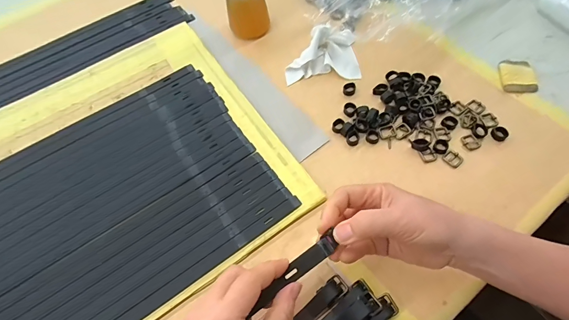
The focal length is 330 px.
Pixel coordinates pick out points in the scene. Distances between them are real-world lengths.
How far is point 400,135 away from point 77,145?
44.4 cm

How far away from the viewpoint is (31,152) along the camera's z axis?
0.471 m

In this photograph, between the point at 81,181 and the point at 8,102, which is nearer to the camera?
the point at 81,181

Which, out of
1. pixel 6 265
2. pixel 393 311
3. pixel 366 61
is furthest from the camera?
pixel 366 61

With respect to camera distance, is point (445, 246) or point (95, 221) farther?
point (95, 221)

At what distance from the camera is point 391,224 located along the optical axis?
0.883 feet

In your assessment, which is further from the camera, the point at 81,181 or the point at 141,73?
the point at 141,73

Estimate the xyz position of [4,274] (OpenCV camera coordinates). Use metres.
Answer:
(-0.318, 0.131, 0.390)

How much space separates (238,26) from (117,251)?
0.376 metres

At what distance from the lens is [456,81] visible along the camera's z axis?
1.552 ft

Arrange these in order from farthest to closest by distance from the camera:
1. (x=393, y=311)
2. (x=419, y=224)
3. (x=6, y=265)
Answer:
(x=6, y=265) > (x=393, y=311) > (x=419, y=224)

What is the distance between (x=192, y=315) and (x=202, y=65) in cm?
38.7

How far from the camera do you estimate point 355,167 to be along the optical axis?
1.387 feet

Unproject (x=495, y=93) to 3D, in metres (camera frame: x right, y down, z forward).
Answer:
(0.300, -0.095, 0.459)

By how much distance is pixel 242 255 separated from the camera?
1.226ft

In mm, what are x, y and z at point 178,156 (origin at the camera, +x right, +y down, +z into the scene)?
(-140, -5, 447)

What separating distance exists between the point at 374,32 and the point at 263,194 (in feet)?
0.916

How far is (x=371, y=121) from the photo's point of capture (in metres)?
0.439

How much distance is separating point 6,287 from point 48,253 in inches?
2.05

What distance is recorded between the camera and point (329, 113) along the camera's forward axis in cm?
47.3

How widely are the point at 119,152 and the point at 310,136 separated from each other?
259mm

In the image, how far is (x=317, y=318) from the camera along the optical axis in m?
0.334

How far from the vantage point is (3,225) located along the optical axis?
16.53 inches
